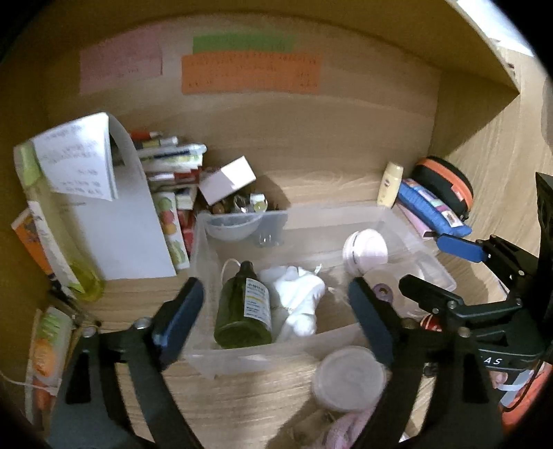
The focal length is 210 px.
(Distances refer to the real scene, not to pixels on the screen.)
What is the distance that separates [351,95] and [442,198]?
10.30 inches

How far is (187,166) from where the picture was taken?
0.201 metres

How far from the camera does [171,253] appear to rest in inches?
9.64

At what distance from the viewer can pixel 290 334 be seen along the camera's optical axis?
13.7cm

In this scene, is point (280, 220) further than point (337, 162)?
No

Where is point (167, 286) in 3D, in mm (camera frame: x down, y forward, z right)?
(79, 237, -139)

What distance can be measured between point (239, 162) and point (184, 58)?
17.8 cm

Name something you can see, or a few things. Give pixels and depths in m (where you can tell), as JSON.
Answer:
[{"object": "wooden desk", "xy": [242, 383], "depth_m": 0.153}, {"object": "dark green bottle", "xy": [242, 311], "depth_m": 0.131}, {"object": "curled white sheet", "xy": [117, 221], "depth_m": 0.189}, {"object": "clear plastic bin", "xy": [262, 355]}]

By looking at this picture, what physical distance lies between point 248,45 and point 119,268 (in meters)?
0.354

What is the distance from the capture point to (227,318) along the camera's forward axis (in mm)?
128

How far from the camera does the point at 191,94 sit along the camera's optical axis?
0.792 feet

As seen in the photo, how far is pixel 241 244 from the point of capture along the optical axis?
0.274m

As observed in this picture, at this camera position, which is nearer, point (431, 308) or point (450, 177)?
point (431, 308)

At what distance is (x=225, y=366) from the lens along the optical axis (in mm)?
137

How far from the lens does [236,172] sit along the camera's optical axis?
0.851 feet

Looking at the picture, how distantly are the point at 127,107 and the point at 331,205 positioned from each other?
0.405m

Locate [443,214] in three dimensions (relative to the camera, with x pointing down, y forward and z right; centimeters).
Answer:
(-1.7, 29.5, 29.9)

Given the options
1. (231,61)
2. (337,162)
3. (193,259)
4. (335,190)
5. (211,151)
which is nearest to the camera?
(193,259)
